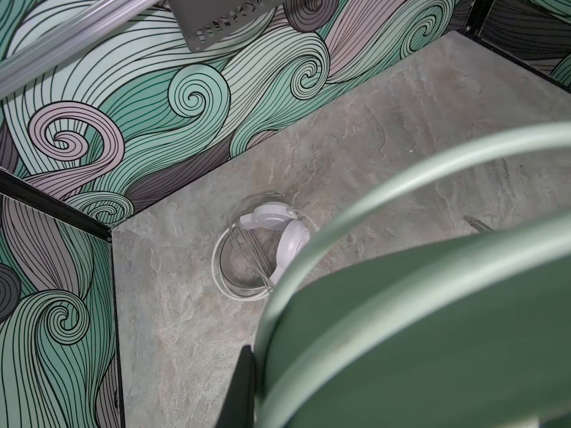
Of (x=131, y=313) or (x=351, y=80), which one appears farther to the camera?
(x=351, y=80)

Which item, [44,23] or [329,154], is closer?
[44,23]

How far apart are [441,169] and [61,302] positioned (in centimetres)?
71.9

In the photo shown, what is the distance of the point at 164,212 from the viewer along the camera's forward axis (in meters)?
0.663

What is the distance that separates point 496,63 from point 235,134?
66.2 cm

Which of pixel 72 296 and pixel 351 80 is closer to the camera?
pixel 72 296

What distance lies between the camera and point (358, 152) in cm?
62.2

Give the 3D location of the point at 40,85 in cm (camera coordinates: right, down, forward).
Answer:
(-45.3, -22.3, 39.9)

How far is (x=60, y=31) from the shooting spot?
1.147ft

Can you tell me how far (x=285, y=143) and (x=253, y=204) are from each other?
19.4 centimetres

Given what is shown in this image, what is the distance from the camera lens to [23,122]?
422 mm

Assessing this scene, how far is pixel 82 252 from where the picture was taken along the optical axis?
60.0 centimetres

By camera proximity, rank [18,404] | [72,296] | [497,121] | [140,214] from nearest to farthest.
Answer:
[18,404] → [72,296] → [497,121] → [140,214]

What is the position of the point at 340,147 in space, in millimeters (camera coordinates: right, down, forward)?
(135, -157, 638)

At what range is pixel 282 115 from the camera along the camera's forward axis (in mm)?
703

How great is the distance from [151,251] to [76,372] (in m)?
0.283

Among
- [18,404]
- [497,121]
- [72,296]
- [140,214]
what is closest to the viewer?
[18,404]

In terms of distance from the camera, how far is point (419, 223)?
518mm

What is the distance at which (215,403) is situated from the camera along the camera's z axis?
1.442 feet

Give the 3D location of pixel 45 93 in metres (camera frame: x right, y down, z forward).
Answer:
(-0.454, -0.214, 0.410)

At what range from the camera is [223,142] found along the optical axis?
0.677 metres

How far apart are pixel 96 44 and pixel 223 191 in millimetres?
377

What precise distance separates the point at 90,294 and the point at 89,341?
4.35 inches
